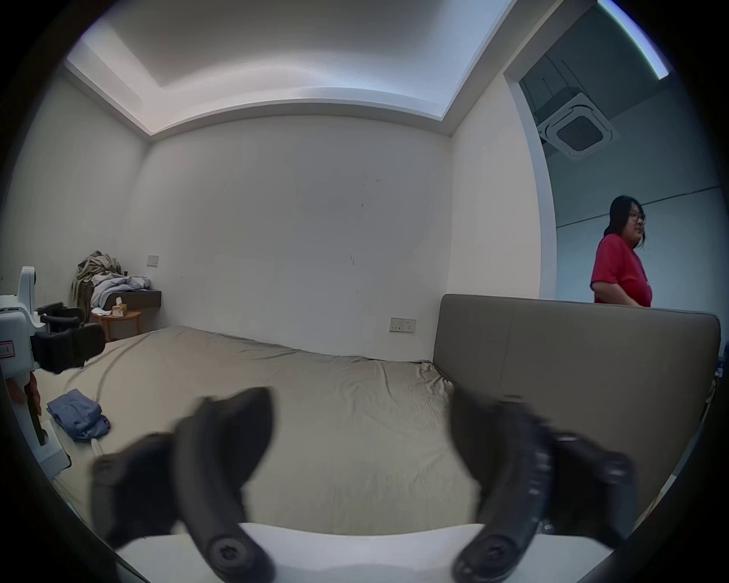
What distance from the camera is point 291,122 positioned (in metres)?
1.344

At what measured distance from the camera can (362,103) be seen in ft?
4.053

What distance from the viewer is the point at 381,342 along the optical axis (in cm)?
142.0

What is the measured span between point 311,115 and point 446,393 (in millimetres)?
2172

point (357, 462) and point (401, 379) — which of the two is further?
point (401, 379)

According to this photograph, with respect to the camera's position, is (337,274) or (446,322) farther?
(337,274)

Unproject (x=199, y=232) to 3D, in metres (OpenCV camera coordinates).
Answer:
(-1.288, -0.464, 1.311)

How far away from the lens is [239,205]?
1.334 metres

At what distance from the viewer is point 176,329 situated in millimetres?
1176

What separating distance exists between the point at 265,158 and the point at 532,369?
200.4 centimetres

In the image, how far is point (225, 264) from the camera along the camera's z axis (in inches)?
52.59

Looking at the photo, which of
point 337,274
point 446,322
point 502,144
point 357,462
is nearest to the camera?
point 357,462

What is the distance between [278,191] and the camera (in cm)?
135.5

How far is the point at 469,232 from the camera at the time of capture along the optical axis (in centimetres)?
118.5

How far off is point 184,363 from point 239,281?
28.18 inches

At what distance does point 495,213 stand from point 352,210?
900mm

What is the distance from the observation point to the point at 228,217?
1330 millimetres

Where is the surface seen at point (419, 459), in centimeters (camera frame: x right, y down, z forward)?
(15.6, 48.0, 48.4)

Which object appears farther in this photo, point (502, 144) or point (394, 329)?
point (394, 329)

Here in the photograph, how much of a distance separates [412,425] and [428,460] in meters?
0.190

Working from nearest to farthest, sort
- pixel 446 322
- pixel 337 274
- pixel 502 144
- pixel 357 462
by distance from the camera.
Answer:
pixel 357 462
pixel 502 144
pixel 446 322
pixel 337 274

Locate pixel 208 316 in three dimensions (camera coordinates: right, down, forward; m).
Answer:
(-1.170, 0.181, 1.330)

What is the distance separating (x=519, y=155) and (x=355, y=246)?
1.101 m
